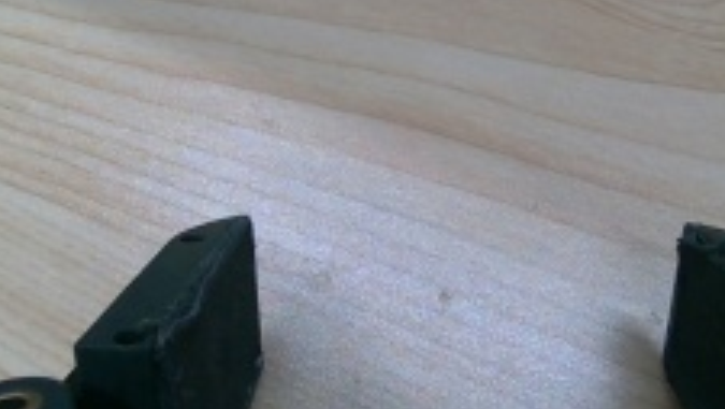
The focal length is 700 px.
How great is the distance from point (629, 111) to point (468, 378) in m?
0.061

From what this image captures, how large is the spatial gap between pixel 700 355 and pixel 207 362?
0.192 ft

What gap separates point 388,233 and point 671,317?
4.6 centimetres

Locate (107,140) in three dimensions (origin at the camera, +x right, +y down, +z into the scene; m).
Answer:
(-0.045, -0.011, 0.129)

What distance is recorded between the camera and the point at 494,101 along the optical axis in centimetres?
13.1

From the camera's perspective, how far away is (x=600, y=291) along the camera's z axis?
0.109 meters

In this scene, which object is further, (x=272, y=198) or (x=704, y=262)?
(x=272, y=198)

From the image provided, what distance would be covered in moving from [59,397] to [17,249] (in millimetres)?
65

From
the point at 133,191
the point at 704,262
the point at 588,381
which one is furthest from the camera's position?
the point at 133,191

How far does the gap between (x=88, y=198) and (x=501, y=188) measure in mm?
71

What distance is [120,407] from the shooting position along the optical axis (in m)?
0.062

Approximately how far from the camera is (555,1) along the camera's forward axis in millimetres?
145

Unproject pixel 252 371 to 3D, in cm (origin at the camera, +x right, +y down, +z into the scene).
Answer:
(-1.6, 2.4, 10.1)

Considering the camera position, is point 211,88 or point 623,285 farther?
point 211,88

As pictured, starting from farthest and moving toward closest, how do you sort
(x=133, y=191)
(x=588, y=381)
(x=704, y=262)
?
(x=133, y=191) → (x=588, y=381) → (x=704, y=262)

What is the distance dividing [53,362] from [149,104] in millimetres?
50

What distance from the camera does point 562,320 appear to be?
10.7 centimetres

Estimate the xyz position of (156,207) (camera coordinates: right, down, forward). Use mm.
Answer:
(-35, 1, 121)

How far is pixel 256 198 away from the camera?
121 mm

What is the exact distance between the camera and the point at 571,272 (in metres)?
0.111

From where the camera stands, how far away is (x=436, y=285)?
0.364 feet

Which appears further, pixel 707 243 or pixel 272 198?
pixel 272 198

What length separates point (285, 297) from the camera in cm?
11.1
